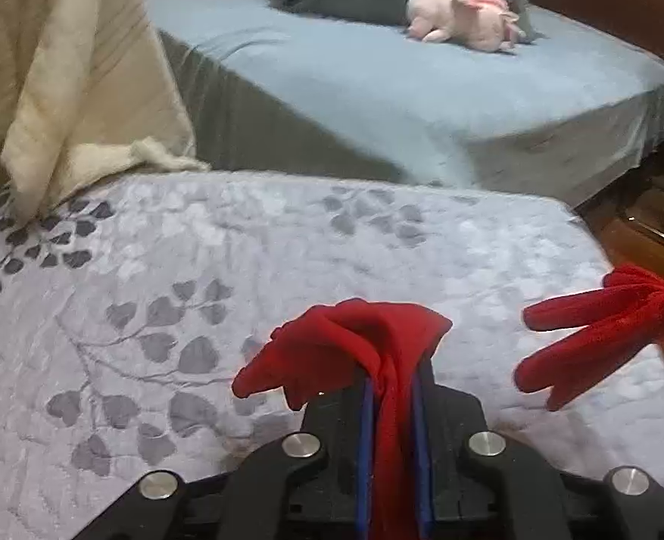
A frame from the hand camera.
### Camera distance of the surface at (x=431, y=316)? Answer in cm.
12.5 cm

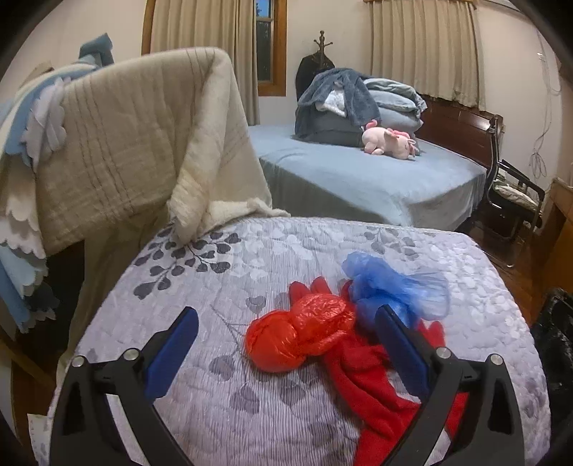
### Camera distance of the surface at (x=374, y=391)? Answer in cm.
12.5 cm

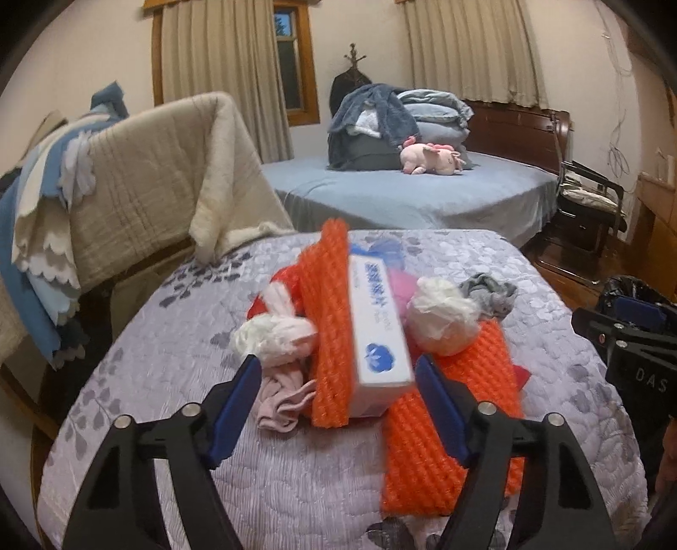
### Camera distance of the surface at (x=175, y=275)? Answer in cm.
37.0 cm

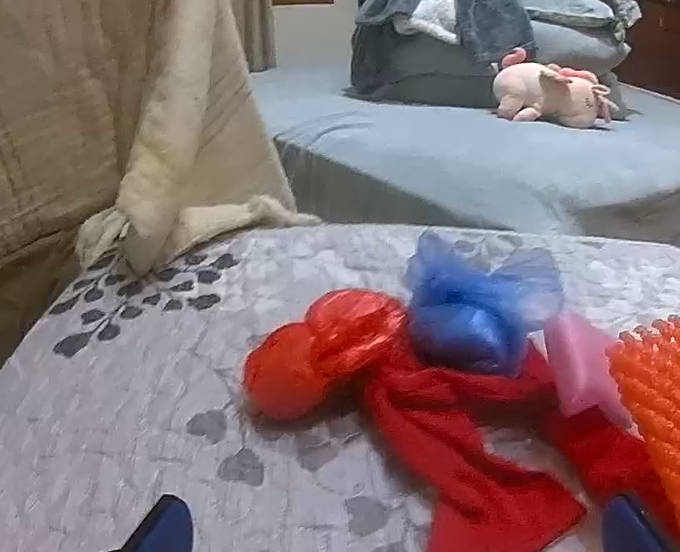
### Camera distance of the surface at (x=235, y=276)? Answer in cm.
39.3 cm

